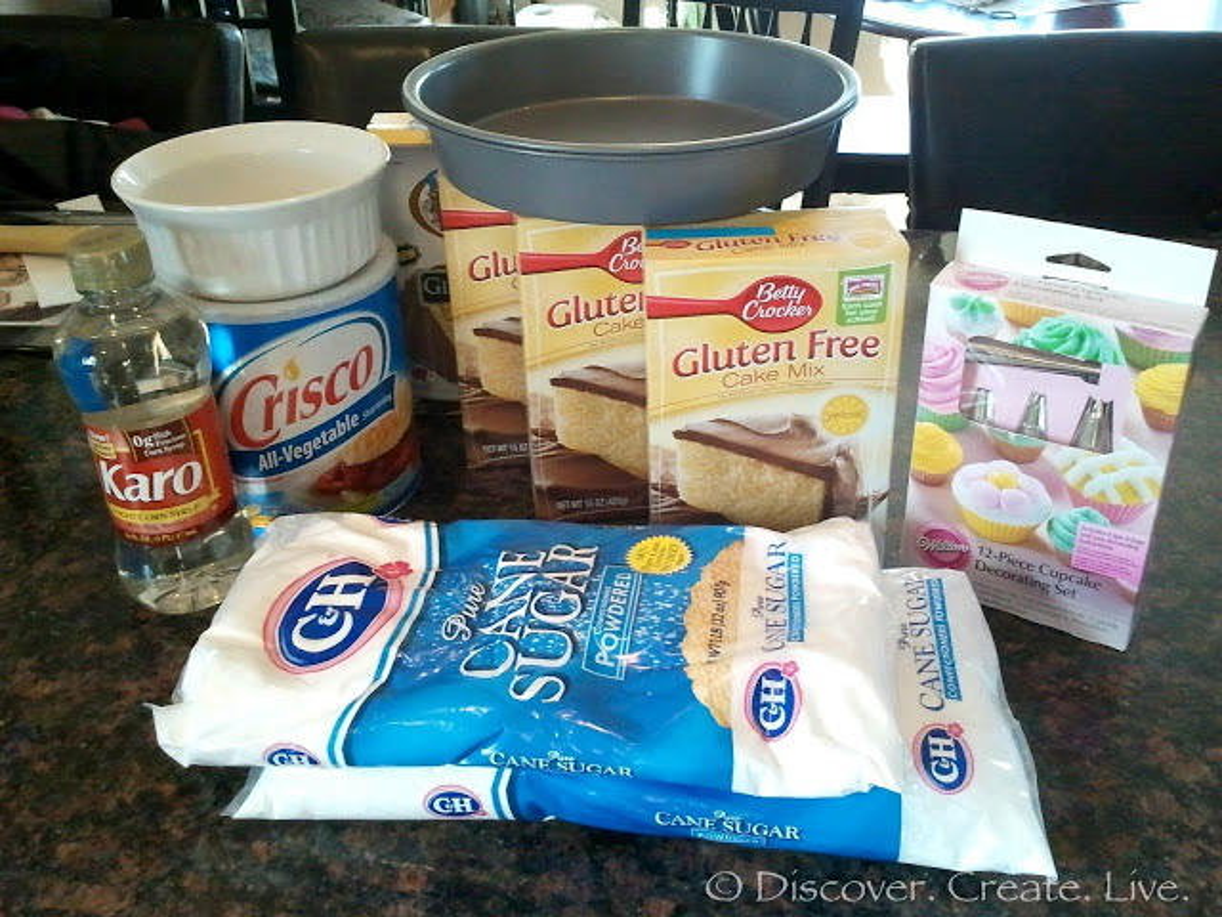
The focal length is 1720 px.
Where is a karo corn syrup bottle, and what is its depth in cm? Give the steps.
Position in the image: (149, 425)
Edge pixels: (100, 230), (199, 608)
Size in pixels = √((199 - 100)² + (608 - 230)²) = 391 px
Real size ≈ 17.9 cm
Distance from the camera = focal length · real size / size in pixels = 1720 · 17.9 / 391 = 78.7 cm
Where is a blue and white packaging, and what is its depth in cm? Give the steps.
Position in the image: (884, 826)
Edge pixels: (231, 814), (1022, 746)
Size in pixels = √((1022 - 231)² + (814 - 746)²) = 794 px
Real size ≈ 31.9 cm
Distance from the camera = focal length · real size / size in pixels = 1720 · 31.9 / 794 = 69.1 cm
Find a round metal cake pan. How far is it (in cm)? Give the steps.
Position in the image: (632, 121)
Edge pixels: (407, 109), (846, 113)
Size in pixels = √((846 - 407)² + (113 - 109)²) = 439 px
Real size ≈ 21.5 cm
Distance from the camera = focal length · real size / size in pixels = 1720 · 21.5 / 439 = 84.2 cm
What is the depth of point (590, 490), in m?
0.86
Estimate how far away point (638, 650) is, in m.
0.71
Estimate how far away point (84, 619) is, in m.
0.82
